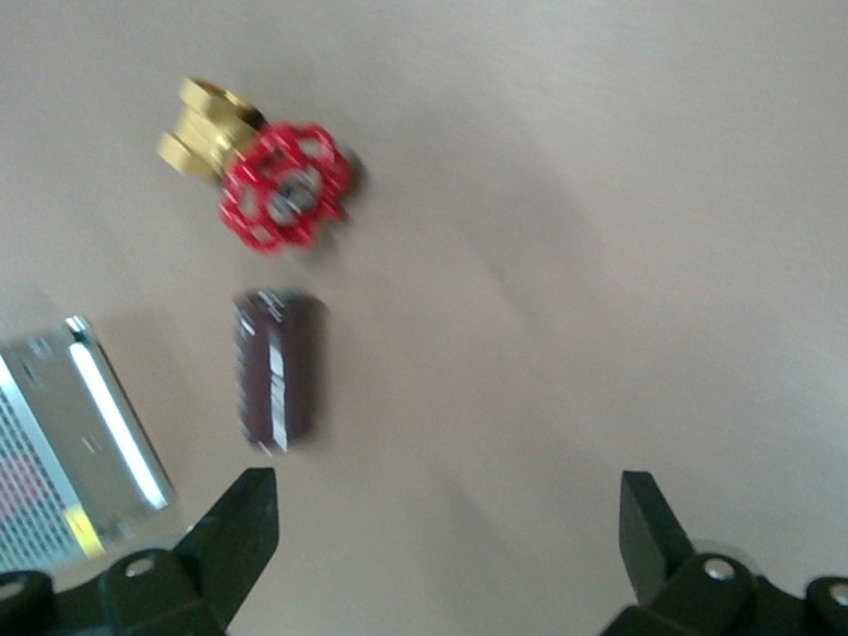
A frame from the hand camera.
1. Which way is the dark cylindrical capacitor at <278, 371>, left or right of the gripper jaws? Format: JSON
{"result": "left"}
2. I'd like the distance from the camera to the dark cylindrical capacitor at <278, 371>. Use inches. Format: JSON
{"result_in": 9.2}
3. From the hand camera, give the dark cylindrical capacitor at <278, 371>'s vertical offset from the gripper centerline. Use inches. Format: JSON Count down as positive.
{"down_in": -0.8}
